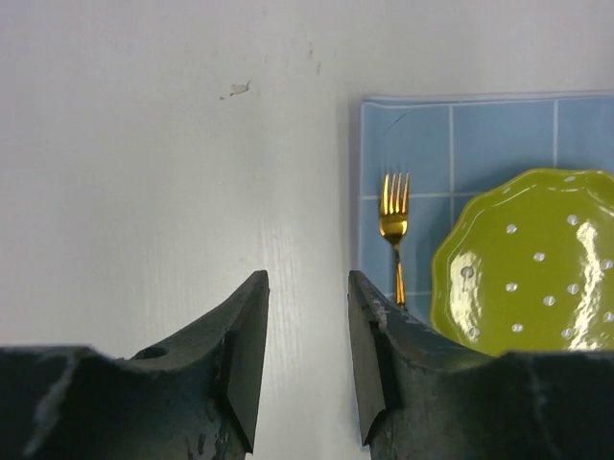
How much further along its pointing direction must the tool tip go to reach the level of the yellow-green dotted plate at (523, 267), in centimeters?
8.5 cm

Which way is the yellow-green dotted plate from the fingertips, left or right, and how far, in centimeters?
right 17.2 cm

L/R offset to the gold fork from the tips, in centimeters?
right 7.0 cm

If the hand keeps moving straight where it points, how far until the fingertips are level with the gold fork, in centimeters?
12.7 cm

